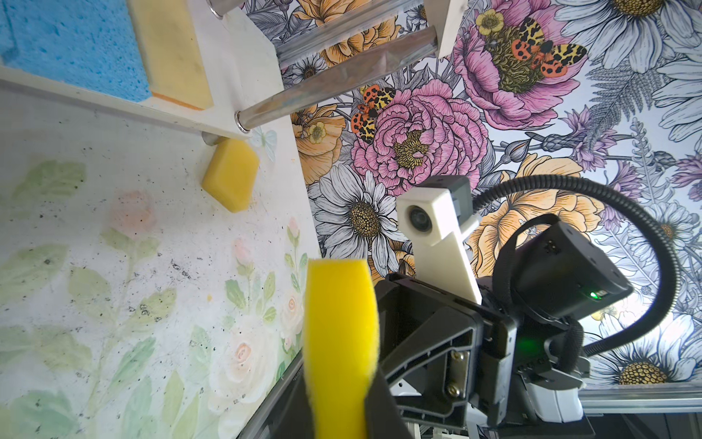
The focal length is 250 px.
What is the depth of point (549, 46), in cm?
58.6
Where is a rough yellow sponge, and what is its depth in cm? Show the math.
Location: (230, 176)
Endpoints: (209, 164), (254, 183)
Span in the image = √((254 - 209)² + (183 - 164)²) = 49 px
Real span ≈ 7.2 cm
Distance = focal length × real span / span in the image = 250 × 7.2 / 49 = 36.7 cm
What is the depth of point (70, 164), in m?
0.216
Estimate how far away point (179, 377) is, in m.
0.264
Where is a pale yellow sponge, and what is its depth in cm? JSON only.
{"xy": [164, 29], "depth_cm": 23.5}
